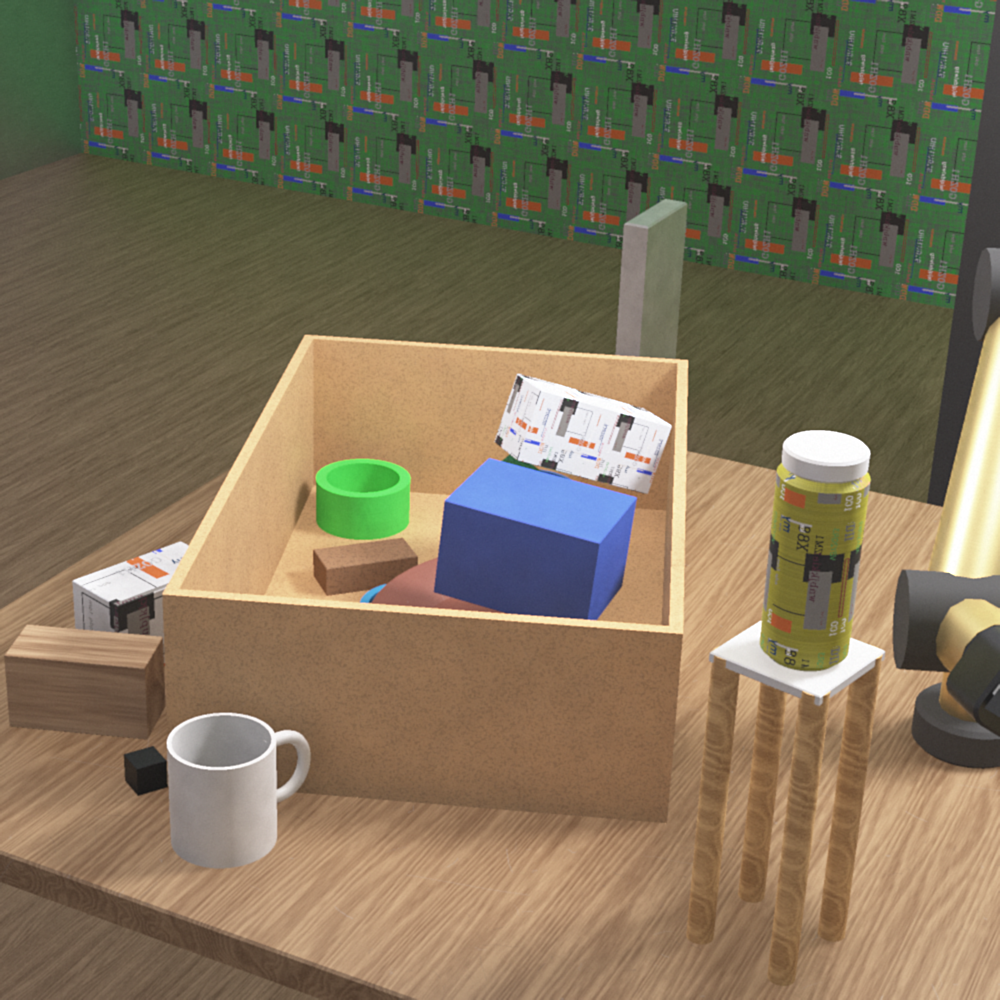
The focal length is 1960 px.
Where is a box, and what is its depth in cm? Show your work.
Pixel: (582, 434)
Opposite edges: (504, 413), (660, 457)
Size in pixels = √((660 - 504)² + (457 - 413)²) = 162 px
Actual size ≈ 15.3 cm
Depth = focal length × actual size / size in pixels = 1960 × 15.3 / 162 = 185.1 cm
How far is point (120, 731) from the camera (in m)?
1.635
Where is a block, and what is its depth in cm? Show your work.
Pixel: (85, 681)
Opposite edges: (80, 732), (89, 630)
Size in pixels = √((89 - 80)² + (732 - 630)²) = 102 px
Actual size ≈ 8.5 cm
Depth = focal length × actual size / size in pixels = 1960 × 8.5 / 102 = 163.3 cm
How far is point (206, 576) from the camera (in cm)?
161.2
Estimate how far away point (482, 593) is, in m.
1.634
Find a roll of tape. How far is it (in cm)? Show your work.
Pixel: (362, 499)
Opposite edges: (316, 499), (409, 499)
Size in pixels = 409 - 316 = 93 px
Actual size ≈ 9.5 cm
Depth = focal length × actual size / size in pixels = 1960 × 9.5 / 93 = 200.2 cm
